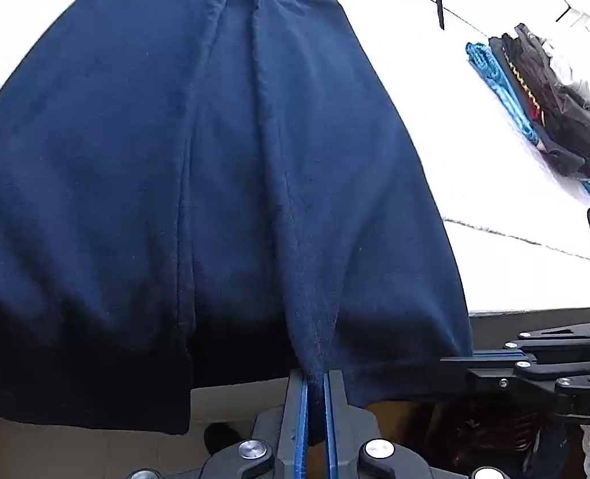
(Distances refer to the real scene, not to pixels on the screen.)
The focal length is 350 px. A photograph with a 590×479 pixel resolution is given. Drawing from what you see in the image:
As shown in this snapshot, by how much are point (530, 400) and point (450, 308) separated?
0.206ft

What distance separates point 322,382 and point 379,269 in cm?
7.0

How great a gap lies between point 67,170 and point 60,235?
3.4cm

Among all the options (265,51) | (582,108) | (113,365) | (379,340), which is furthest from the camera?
(582,108)

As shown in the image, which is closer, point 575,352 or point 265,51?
point 575,352

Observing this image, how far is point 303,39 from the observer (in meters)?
0.24

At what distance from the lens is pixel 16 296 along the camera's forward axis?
0.297ft

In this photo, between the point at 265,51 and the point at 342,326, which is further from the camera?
the point at 265,51

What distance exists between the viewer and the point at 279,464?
65 mm

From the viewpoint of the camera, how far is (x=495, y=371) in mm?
131

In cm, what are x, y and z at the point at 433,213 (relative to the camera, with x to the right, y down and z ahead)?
(7.8, -1.6, 19.0)

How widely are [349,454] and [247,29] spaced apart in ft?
0.88

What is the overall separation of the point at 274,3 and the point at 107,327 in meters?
0.29

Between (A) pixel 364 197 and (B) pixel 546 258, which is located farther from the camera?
(B) pixel 546 258

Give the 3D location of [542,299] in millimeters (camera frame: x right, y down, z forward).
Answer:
(205, 44, 235)

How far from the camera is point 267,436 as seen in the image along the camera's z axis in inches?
3.02

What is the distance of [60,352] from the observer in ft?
0.33

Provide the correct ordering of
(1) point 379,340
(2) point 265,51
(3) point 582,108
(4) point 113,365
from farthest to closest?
(3) point 582,108
(2) point 265,51
(1) point 379,340
(4) point 113,365

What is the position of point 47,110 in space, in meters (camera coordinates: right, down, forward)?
(-0.120, -0.067, 0.131)

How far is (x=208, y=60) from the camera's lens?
0.635ft

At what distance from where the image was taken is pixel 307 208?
0.16 meters

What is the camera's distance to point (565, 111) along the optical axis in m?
0.36

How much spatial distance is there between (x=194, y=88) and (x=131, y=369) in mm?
143
